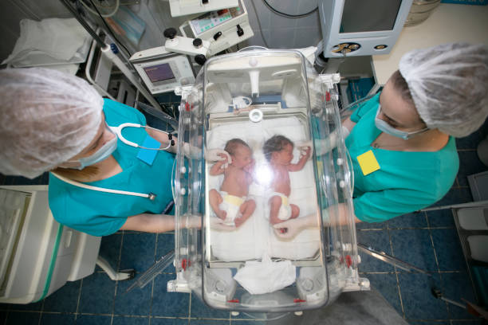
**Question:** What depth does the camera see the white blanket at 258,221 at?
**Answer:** The depth is 961 millimeters.

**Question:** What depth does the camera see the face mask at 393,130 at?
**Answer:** The depth is 756 millimeters.

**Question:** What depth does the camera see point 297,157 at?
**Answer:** The depth is 996 millimeters.

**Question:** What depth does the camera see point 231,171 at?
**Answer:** The depth is 1006 millimeters.

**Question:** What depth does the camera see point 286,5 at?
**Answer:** The depth is 1377 millimeters.

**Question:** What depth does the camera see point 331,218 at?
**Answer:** The depth is 857 millimeters.

